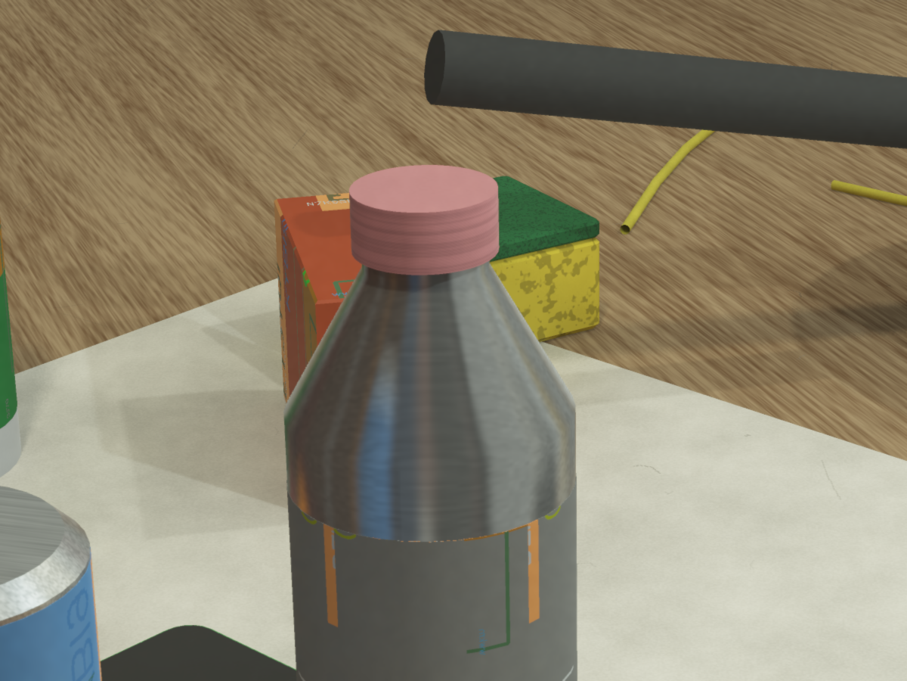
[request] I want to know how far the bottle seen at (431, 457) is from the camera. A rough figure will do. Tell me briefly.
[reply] That's 51 cm.
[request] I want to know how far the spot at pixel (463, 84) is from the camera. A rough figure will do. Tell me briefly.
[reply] That's 75 cm.
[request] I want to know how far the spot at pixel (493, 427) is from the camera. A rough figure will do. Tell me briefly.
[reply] That's 51 cm.
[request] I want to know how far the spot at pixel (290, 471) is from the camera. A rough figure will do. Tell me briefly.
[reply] That's 53 cm.
